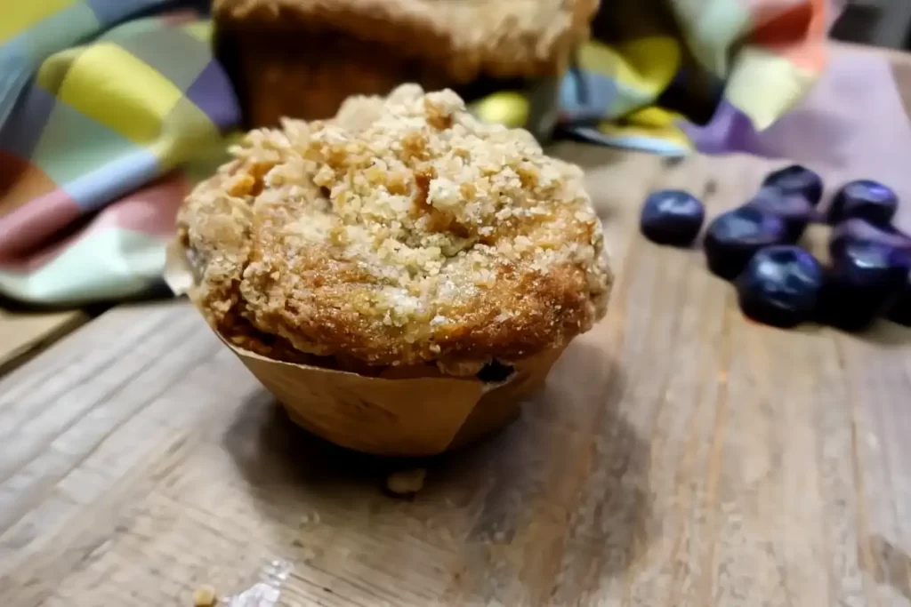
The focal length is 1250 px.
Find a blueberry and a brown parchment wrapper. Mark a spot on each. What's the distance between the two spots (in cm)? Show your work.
Blueberry: pixel (780, 286), depth ≈ 27.6 cm
Brown parchment wrapper: pixel (382, 400), depth ≈ 21.5 cm
Difference across the image ≈ 8.7 cm
Depth difference = 27.6 - 21.5 = 6.1 cm
Straight-line distance = √(difference across the image² + depth difference²) = √(8.7² + 6.1²) = 10.6 cm
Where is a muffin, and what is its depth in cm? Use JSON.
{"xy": [395, 252], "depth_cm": 21.7}
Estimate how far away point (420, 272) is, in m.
0.217
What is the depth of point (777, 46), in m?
0.362
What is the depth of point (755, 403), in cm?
25.6
